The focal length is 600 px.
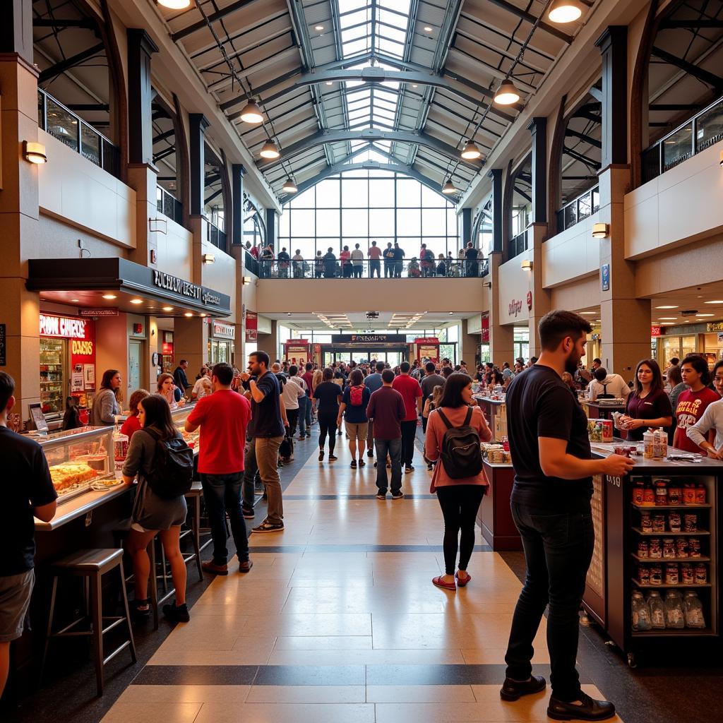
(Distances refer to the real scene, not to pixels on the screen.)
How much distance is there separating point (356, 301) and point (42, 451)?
62.3ft

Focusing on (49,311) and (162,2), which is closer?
(162,2)

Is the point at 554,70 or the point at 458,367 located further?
the point at 458,367

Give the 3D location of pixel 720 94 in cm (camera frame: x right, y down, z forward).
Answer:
(792, -588, 1317)

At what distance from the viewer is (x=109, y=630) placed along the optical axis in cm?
389

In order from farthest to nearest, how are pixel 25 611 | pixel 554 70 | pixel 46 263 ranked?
pixel 554 70, pixel 46 263, pixel 25 611

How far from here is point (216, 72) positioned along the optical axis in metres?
14.5

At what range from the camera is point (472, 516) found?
4.77 metres

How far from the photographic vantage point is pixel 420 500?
7.99 m

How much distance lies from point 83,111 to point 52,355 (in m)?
7.93

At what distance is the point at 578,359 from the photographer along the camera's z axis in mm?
3078

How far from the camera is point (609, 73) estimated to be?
37.0ft

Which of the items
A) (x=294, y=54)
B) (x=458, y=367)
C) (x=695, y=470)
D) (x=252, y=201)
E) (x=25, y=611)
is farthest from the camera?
(x=252, y=201)

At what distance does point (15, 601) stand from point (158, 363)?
11.1 metres

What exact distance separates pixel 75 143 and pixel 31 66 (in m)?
1.88

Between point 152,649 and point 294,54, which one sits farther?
point 294,54

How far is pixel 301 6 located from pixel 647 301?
10.3m

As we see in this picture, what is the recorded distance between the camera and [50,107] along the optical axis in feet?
28.9

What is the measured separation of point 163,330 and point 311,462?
11996 millimetres

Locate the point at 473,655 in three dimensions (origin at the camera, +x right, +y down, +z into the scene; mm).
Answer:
(705, 1854, 3764)

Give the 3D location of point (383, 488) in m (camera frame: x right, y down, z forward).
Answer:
(0.30, 1.73, 8.16)

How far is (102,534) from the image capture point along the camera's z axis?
15.1 feet

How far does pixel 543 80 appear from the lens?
14.1 meters
